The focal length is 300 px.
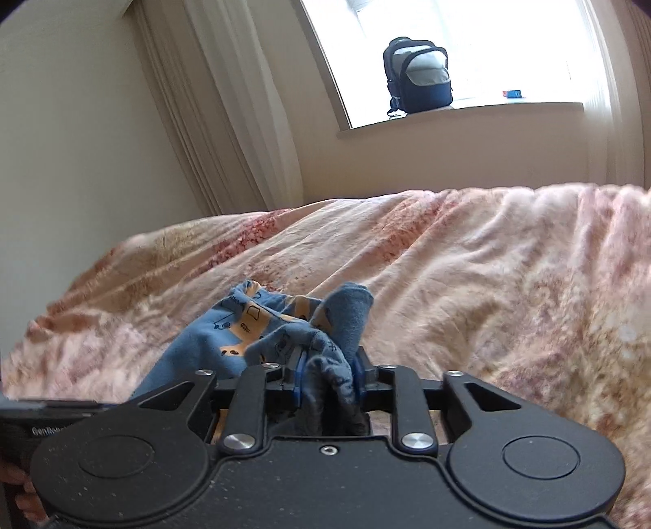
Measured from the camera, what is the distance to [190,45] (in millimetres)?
1396

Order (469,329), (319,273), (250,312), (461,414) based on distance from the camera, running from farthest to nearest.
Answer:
1. (319,273)
2. (250,312)
3. (469,329)
4. (461,414)

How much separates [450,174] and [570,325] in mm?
1394

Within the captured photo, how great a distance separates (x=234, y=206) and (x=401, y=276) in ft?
6.520

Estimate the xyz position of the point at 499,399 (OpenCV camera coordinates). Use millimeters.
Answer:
(47, 33, 71)

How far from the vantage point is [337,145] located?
1550 mm

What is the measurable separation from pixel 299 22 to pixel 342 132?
0.701 metres

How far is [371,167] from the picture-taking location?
1.539m

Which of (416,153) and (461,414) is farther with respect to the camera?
(416,153)

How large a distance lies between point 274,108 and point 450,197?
150.8 cm

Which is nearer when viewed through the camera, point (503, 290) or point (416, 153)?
point (503, 290)

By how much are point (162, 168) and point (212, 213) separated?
0.547 m

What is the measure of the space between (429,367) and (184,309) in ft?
1.073

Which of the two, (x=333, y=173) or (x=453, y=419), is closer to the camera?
(x=453, y=419)

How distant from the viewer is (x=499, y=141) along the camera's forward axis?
1.133 metres

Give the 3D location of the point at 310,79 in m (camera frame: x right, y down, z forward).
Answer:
(-0.111, -1.088, 1.383)

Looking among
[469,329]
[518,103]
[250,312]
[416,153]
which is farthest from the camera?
[416,153]

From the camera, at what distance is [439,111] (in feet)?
3.960

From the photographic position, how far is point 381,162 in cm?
149.5

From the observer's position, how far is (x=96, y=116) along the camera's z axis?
1.413m

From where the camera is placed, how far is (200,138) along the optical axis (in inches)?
70.42

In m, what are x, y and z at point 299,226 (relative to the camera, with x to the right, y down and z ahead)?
(-0.044, -0.077, 0.419)

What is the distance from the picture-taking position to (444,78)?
46.71 inches
